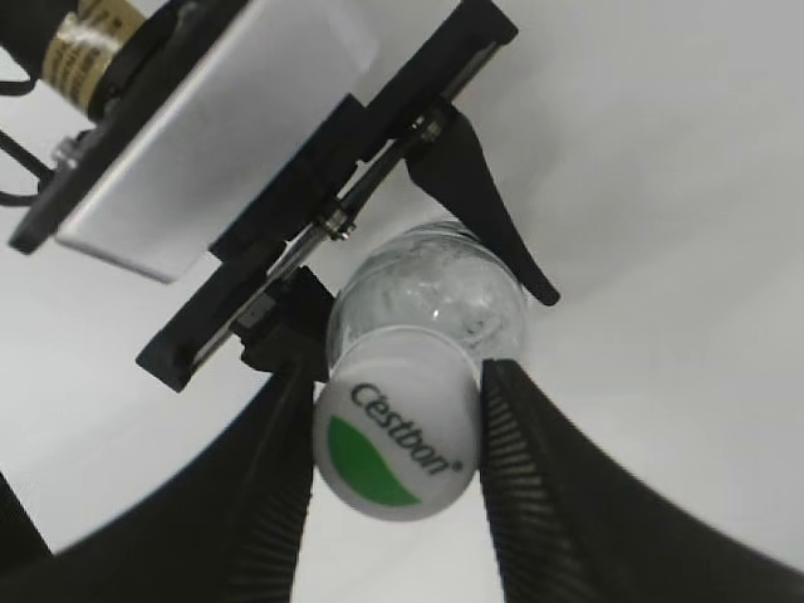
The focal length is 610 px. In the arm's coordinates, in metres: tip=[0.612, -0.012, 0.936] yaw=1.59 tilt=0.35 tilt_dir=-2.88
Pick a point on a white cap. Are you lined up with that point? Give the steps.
White cap: pixel (396, 440)
Going straight down, the gripper lands at: (399, 408)
Gap right in the picture ≈ 0.000 m
Gap up in the picture ≈ -0.004 m
Picture right, in the arm's axes = (cos(yaw), sin(yaw)) = (cos(1.59), sin(1.59)) = (-0.019, 1.000)
Picture up, in the arm's axes = (-sin(yaw), cos(yaw)) = (-1.000, -0.019)
Move = gap right × picture right + gap up × picture up = 0.000 × (-0.019, 1.000) + (-0.004) × (-1.000, -0.019) = (0.004, 0.000) m
New position = tip + move = (0.612, -0.012) + (0.004, 0.000) = (0.616, -0.012) m
Length of the move = √(0.004² + 0.000²) = 0.004 m
Lined up (within 0.02 m)? 0.004 < 0.02, so yes
